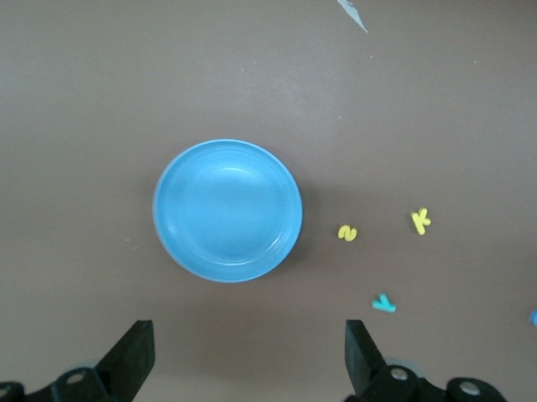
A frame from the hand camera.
The blue plate is roughly 19.8 centimeters across.
Seen from the camera, the blue plate lies at a depth of 45.2 centimeters.
